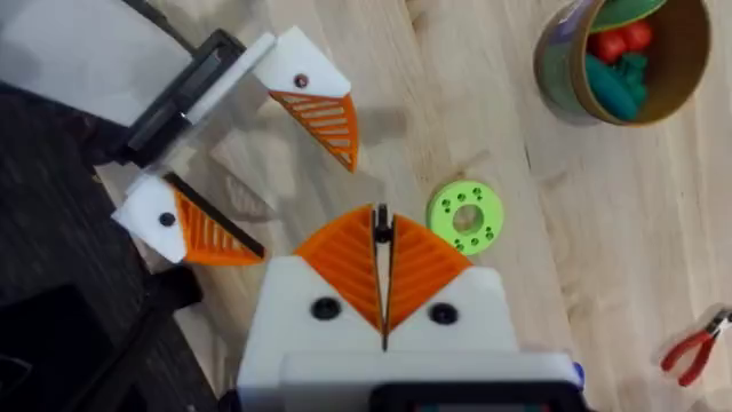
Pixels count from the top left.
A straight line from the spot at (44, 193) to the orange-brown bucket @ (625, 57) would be 147.6 cm long.
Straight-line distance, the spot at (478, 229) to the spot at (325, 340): 38.5 cm.
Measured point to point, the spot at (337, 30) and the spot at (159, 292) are 31.8 cm apart.
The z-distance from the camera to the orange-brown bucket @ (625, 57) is 42.0 cm.
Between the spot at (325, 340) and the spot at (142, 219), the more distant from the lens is the spot at (142, 219).
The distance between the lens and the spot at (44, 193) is 123.5 cm.
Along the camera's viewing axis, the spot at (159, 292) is 40.8 cm out.
